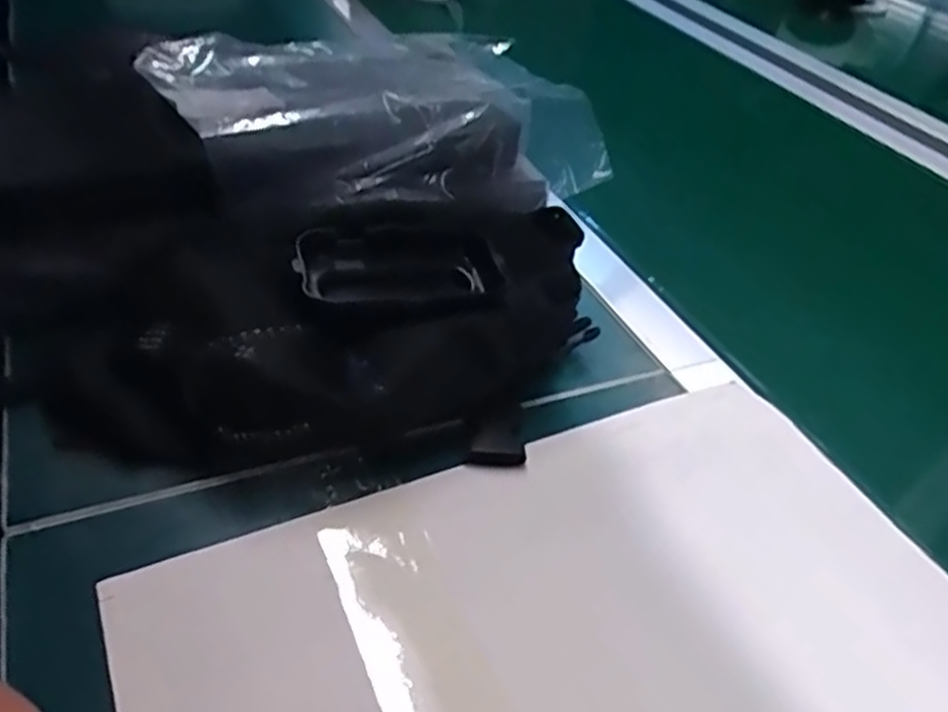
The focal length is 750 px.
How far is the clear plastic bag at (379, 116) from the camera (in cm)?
50.5
